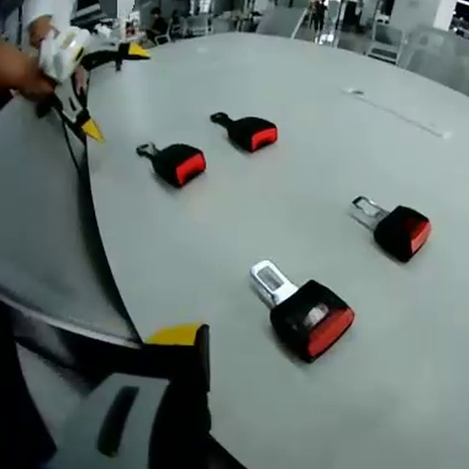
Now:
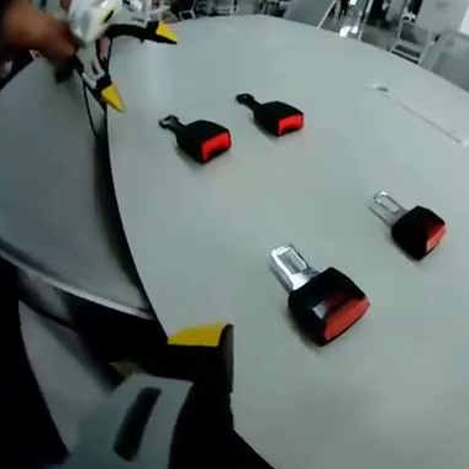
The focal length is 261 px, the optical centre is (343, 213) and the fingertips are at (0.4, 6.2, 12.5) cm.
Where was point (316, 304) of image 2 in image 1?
[299, 320]
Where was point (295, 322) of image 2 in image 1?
[279, 340]
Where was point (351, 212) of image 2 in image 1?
[330, 221]
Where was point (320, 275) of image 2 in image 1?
[301, 289]
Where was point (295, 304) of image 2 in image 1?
[277, 320]
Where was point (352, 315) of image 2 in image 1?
[337, 328]
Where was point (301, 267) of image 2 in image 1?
[281, 282]
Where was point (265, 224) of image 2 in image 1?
[243, 241]
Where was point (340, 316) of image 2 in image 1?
[324, 330]
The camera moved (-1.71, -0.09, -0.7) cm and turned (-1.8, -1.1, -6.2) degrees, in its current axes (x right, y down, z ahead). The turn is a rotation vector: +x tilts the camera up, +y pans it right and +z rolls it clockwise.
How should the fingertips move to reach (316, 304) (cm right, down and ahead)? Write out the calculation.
Same point in image 1: (299, 320)
Lens distortion: too large to triangulate
Depth ~ 17.7 cm
Right of the camera ~ -1.9 cm
Down from the camera ~ 6.5 cm
Offset = (right, down, depth) - fingertips = (-1.9, 6.5, 17.7) - (0.4, 6.2, 12.5) = (-2.3, 0.3, 5.2) cm
Would closing now pinch that exact spot? no
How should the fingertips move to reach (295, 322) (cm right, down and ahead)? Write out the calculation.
Same point in image 1: (279, 340)
Lens distortion: too large to triangulate
Depth ~ 18.8 cm
Right of the camera ~ -3.7 cm
Down from the camera ~ 8.5 cm
Offset = (right, down, depth) - fingertips = (-3.7, 8.5, 18.8) - (0.4, 6.2, 12.5) = (-4.1, 2.3, 6.3) cm
Would closing now pinch that exact spot? no
